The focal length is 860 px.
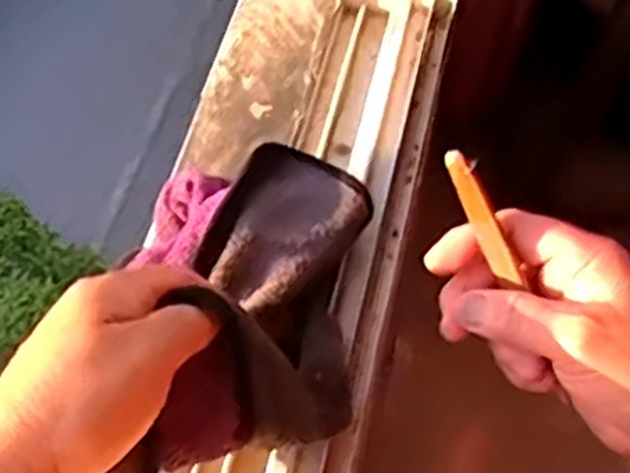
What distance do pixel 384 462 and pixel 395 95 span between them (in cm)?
88.3

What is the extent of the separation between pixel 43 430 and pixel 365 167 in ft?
0.90

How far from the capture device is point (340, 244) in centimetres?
44.2

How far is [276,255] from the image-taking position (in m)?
0.43

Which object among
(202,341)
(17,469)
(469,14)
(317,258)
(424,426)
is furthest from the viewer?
(469,14)

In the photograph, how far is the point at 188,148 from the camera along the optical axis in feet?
1.71

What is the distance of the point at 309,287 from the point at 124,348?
13.0 centimetres

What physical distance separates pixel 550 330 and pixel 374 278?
12.5 cm

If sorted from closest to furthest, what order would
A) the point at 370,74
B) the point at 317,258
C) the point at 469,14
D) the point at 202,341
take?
the point at 202,341 → the point at 317,258 → the point at 370,74 → the point at 469,14

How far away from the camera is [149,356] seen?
0.32 metres

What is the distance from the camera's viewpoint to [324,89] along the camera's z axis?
0.55 metres

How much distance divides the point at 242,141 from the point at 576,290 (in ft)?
0.75

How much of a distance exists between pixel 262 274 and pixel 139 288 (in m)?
0.09

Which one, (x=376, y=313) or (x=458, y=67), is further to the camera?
(x=458, y=67)

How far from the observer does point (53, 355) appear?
1.002ft

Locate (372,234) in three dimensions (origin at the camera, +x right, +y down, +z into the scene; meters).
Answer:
(0.031, -0.001, 0.473)

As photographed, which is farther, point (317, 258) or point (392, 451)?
point (392, 451)

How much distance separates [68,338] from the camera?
0.31m

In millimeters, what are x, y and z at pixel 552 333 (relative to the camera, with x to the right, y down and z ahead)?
(101, 41, 362)

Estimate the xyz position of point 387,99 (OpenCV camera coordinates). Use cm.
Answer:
(4.6, -8.7, 54.3)

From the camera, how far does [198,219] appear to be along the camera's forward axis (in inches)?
17.31

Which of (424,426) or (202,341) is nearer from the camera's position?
(202,341)

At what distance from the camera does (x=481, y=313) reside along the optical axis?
0.39 metres
